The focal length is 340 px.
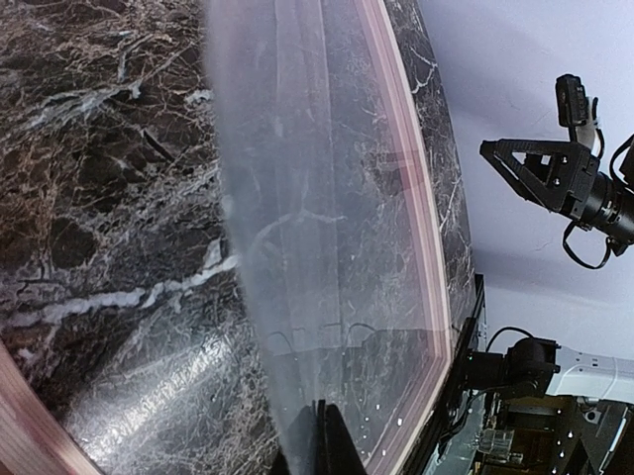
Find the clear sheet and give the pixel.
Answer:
(317, 248)

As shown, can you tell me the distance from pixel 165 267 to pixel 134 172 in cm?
3.7

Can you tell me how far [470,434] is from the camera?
614mm

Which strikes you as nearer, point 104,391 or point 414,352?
point 104,391

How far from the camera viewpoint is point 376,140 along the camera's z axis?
258 millimetres

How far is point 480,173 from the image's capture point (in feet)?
1.75

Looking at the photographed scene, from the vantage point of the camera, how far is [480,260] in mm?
603

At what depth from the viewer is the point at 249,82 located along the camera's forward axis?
0.15 meters

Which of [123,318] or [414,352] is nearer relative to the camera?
[123,318]

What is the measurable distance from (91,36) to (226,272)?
11.2cm

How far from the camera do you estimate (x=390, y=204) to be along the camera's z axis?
0.27 meters

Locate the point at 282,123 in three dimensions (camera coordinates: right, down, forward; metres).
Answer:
(-0.014, -0.061, 0.172)

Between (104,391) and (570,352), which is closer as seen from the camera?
(104,391)

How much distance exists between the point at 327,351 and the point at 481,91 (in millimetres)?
494

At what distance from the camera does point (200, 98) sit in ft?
0.43

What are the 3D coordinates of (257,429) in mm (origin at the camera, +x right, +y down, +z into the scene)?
(-26, 97, 152)

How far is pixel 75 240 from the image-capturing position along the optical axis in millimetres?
93

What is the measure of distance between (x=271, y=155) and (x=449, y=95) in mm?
468
